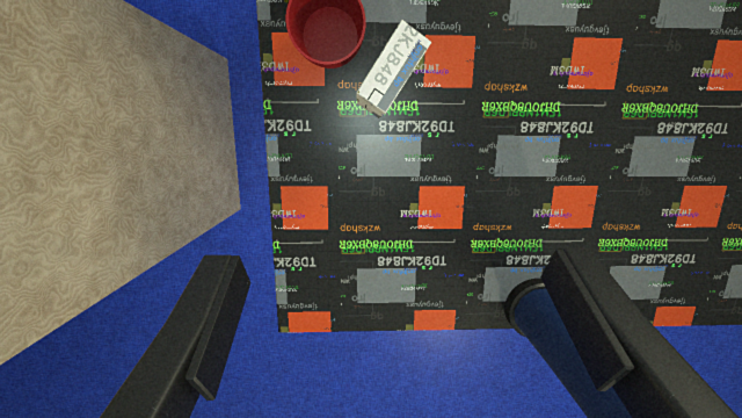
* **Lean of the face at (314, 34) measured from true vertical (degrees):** 90 deg
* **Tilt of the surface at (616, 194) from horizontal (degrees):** 0 deg
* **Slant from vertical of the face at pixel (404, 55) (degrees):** 90 deg
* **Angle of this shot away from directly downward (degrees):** 13 deg
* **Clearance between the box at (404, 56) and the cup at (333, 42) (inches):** 1.1 inches
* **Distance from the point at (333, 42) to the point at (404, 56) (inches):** 5.4 inches
